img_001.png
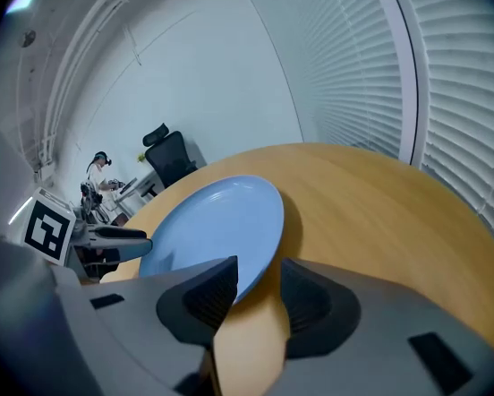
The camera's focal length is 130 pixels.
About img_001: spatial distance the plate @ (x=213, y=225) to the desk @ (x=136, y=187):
197 cm
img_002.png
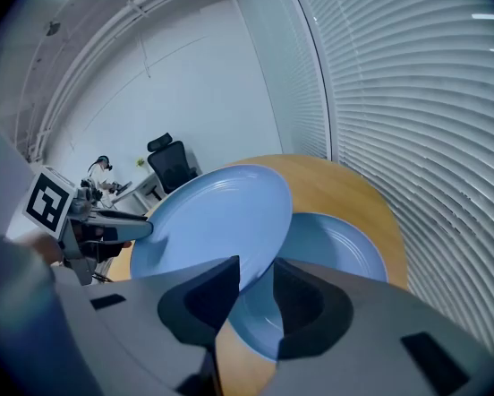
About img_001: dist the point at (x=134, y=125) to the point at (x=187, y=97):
103 cm
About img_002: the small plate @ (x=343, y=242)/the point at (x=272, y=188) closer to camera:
the point at (x=272, y=188)
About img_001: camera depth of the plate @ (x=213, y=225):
24 cm
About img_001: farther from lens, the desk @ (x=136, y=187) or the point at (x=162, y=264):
the desk @ (x=136, y=187)
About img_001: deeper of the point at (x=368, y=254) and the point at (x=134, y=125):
the point at (x=134, y=125)
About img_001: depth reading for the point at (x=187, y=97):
130 cm
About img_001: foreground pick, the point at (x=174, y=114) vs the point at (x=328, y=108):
the point at (x=328, y=108)
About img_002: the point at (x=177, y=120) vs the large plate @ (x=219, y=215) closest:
the large plate @ (x=219, y=215)
